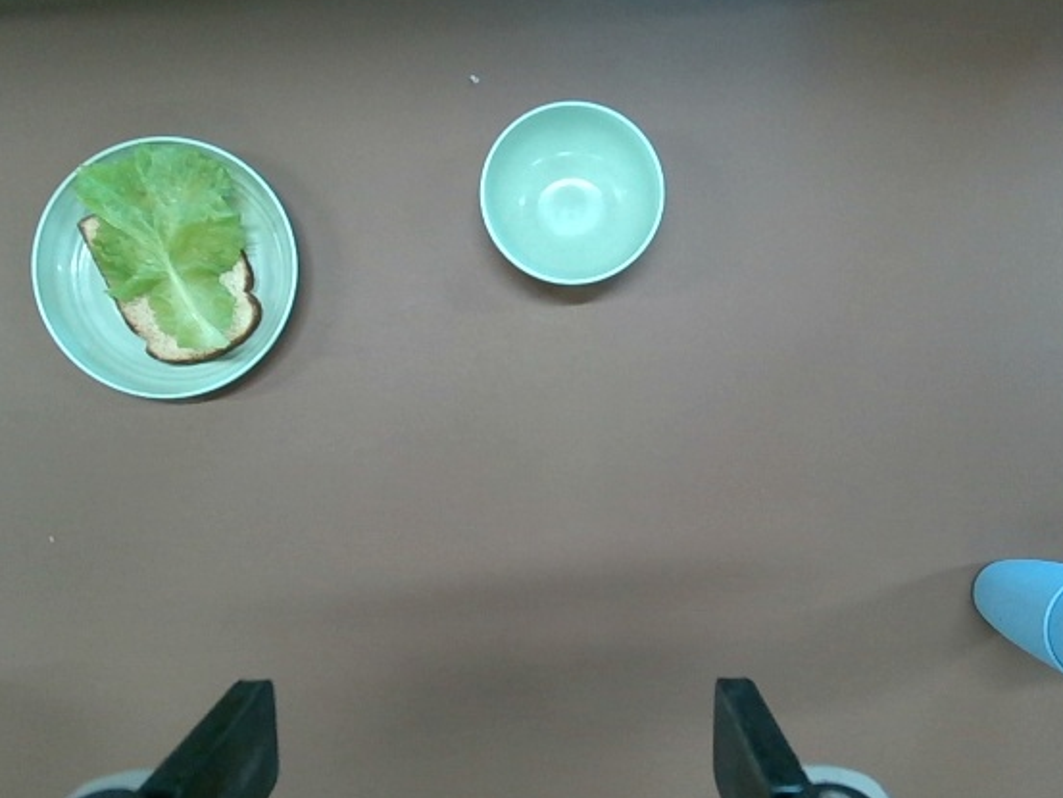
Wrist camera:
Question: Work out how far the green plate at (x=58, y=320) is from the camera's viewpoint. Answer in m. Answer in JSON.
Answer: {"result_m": 0.563}

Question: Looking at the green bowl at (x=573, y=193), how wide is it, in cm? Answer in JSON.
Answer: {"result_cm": 13.5}

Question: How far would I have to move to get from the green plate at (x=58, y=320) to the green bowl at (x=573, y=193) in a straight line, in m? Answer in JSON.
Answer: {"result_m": 0.406}

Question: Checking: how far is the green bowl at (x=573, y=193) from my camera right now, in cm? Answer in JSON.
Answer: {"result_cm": 58.2}

